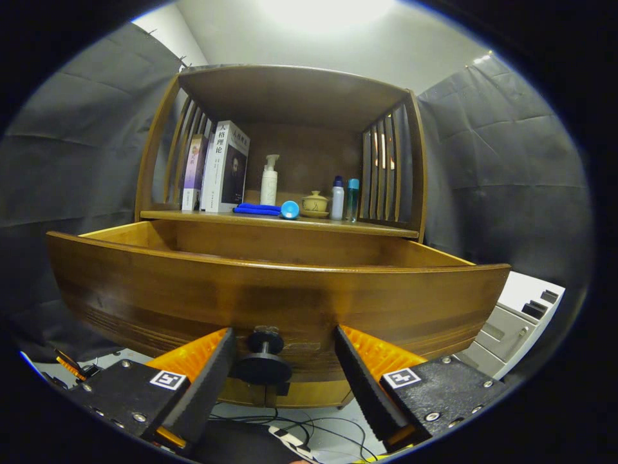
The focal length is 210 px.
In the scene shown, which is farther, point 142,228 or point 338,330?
point 142,228

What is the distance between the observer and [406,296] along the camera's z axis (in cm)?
15.7

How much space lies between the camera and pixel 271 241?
0.45 m

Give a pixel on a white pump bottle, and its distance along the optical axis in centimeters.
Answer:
(269,180), 57.5 centimeters

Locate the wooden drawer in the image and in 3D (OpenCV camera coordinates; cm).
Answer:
(277,293), at (-2.1, 4.9, 14.1)

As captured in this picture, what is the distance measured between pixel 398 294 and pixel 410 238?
0.27 m

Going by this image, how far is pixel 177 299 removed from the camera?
0.13m

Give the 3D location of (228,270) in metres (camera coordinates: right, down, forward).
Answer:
(-0.055, 0.031, 0.134)

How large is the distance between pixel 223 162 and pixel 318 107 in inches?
13.35

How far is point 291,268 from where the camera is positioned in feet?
0.46

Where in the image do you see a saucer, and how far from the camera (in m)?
[314, 204], 0.574 m

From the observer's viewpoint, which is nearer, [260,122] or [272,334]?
[272,334]

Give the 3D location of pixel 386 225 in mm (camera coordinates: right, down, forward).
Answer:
(199, -21, 516)

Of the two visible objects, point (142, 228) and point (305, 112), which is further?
point (305, 112)

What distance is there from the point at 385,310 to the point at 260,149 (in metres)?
0.69

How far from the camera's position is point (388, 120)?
484mm

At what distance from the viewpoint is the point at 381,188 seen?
556 millimetres

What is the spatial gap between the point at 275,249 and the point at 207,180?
0.25 metres

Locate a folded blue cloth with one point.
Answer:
[258,211]

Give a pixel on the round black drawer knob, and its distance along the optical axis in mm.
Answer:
[262,361], 107 mm

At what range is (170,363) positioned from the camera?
73 mm

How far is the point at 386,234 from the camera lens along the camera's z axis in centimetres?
36.6
